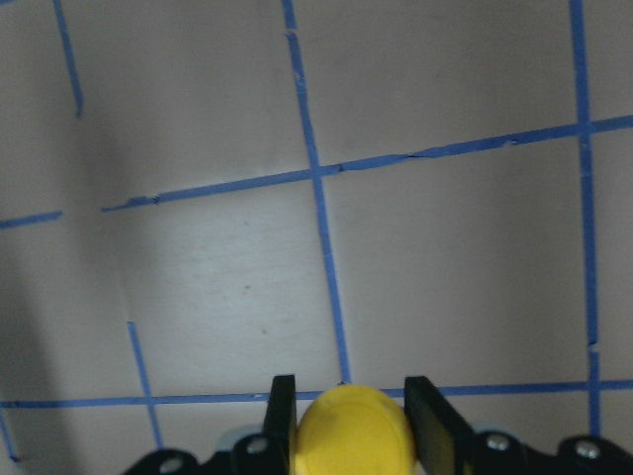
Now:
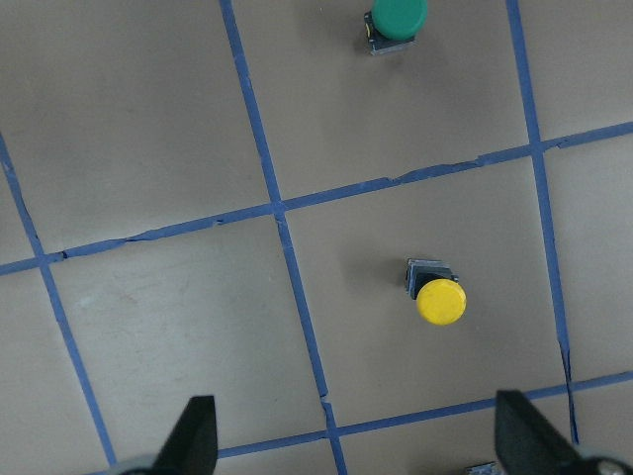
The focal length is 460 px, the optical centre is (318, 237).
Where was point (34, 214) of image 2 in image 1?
[316, 123]
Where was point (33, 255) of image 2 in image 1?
[308, 167]
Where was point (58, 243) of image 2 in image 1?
[336, 156]
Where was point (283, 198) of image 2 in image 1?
[593, 118]
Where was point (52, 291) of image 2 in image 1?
[321, 203]
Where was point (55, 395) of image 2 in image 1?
[305, 307]
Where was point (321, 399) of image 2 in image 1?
[589, 347]
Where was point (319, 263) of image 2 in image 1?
[619, 197]
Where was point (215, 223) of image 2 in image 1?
[508, 142]
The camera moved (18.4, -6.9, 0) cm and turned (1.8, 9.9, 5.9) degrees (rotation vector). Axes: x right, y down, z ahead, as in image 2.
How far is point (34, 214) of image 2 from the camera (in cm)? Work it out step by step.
Same point in image 1: (316, 123)
Lens distortion: small
Without the rotation = (316, 123) rotated by (-1.8, -9.9, -5.9) degrees = (225, 141)
Shift in x = 225 - 34 = 191 px
Pixels from centre = 225 - 318 = -93 px
Depth = (focal length × move right - pixels from centre × move ahead) / shift = (460 × 18.4 - (-93) × 0) / 191 = (8464 - 0) / 191 = 8464 / 191 = 44.3 cm
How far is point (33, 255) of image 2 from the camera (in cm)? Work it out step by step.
Same point in image 1: (308, 167)
Lens distortion: small
Without the rotation = (308, 167) rotated by (-1.8, -9.9, -5.9) degrees = (221, 186)
Shift in x = 221 - 33 = 188 px
Pixels from centre = 221 - 318 = -97 px
Depth = (focal length × move right - pixels from centre × move ahead) / shift = (460 × 18.4 - (-97) × 0) / 188 = (8464 - 0) / 188 = 8464 / 188 = 45.0 cm
